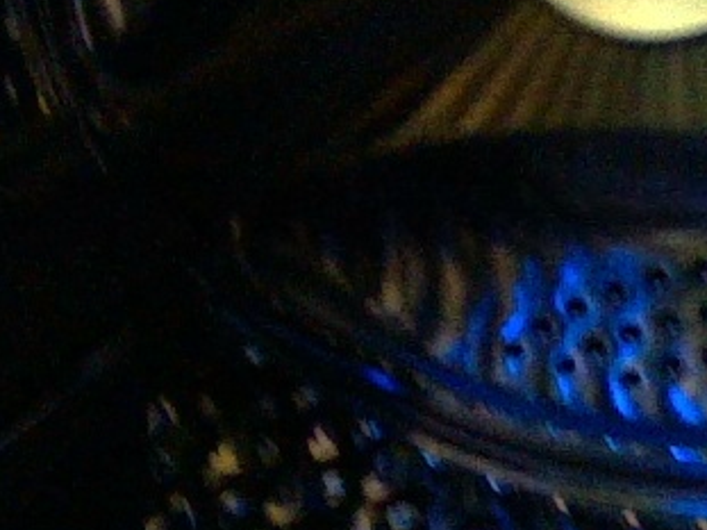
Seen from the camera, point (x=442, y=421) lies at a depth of 35.7 centimeters.
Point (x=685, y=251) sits 34.6 centimeters from the camera.
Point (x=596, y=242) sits 35.4 centimeters from the camera.
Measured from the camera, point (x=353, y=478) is 35.5 centimeters away.
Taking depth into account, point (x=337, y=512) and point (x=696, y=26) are 22.3 centimeters apart.
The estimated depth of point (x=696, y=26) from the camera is 31.2 centimeters.
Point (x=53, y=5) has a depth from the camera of 33.7 centimeters.
